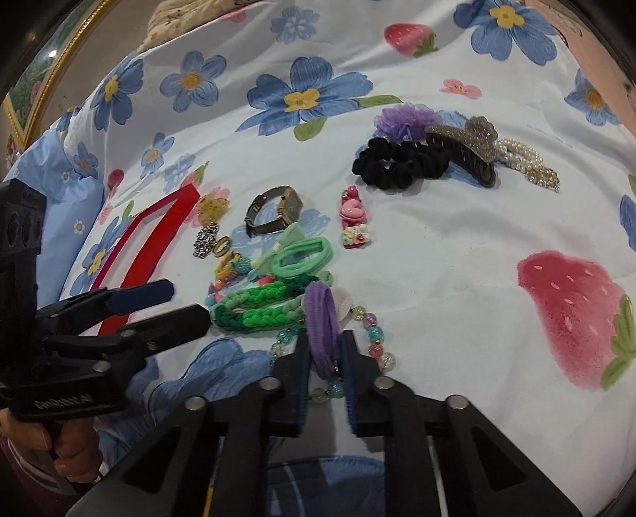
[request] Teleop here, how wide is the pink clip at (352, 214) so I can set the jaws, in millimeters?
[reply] 19 millimeters
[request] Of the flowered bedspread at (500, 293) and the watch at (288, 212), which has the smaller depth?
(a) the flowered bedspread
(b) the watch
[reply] a
